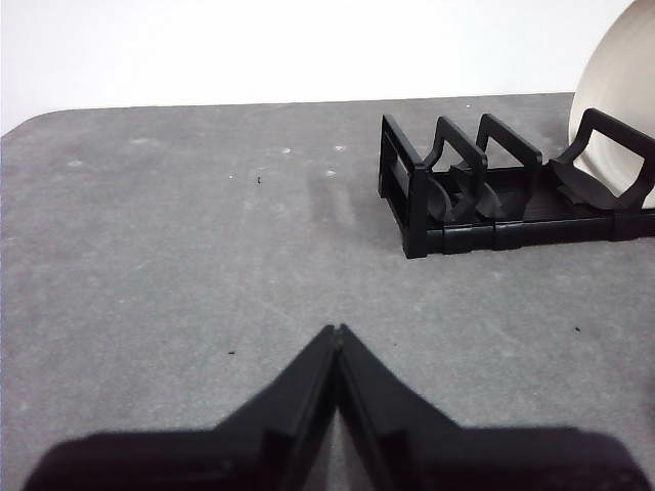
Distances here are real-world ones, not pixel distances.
Distance, point (35, 383) to point (349, 311)? A rough figure will do.
7 in.
ok so point (35, 383) and point (231, 133), which one is further away from the camera in this shot
Point (231, 133).
Range to point (343, 47)? A rough figure will do.
27 in.
distance camera point (601, 396)
A rough figure will do.
10 in.
From the camera's point of view, which is nearer: point (378, 342) or point (108, 149)?
Point (378, 342).
How far does point (349, 311) lie from the point of view of this shot? A rough figure will do.
12 in.
